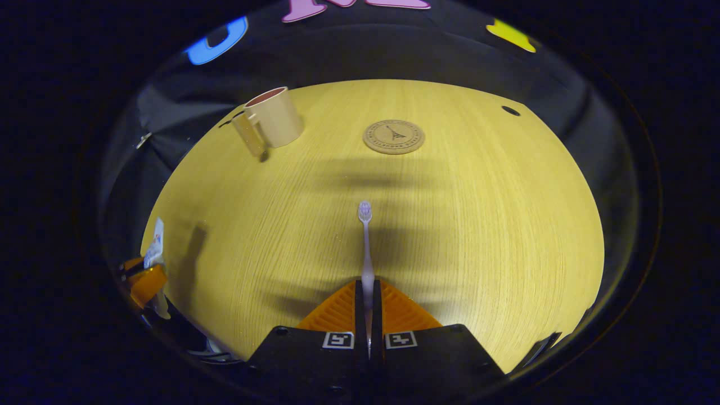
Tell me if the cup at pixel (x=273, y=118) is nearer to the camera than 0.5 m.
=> yep
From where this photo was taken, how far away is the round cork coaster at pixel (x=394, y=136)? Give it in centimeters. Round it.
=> 25 cm
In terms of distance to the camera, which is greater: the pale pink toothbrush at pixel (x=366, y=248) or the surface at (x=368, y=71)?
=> the surface at (x=368, y=71)
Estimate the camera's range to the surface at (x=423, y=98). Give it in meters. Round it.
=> 0.32 m
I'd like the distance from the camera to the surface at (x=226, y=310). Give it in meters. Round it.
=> 0.14 m
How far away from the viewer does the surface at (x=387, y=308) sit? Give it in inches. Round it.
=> 4 in
